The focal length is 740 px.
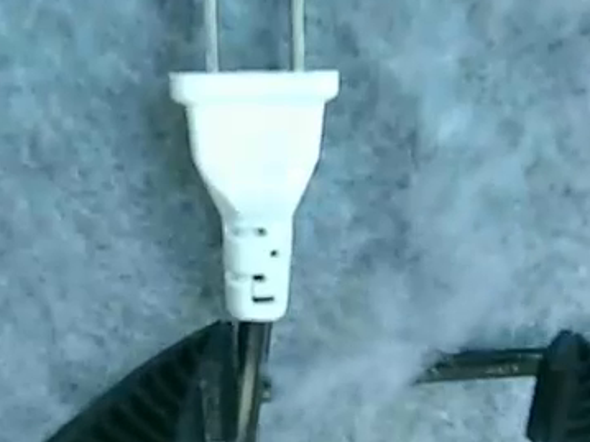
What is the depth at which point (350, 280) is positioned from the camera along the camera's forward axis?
12.4cm

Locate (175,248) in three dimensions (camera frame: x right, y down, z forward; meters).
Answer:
(-0.020, 0.005, 0.121)

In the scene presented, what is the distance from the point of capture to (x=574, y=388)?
0.10 m

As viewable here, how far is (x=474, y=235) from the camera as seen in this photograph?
12.3 cm

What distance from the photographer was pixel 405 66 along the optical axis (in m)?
0.11

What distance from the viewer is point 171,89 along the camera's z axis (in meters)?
0.10

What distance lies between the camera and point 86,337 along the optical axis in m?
0.12

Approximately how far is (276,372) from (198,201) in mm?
33

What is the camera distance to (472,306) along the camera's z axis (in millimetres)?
127

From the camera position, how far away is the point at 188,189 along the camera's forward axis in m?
0.12

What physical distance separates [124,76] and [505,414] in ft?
0.29

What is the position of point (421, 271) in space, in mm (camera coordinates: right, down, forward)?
(21, 9, 124)

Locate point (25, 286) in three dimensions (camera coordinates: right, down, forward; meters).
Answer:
(-0.044, 0.011, 0.121)

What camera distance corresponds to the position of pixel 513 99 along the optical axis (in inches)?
4.62

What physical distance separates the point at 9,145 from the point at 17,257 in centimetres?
1.8

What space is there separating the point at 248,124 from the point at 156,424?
4.3 centimetres
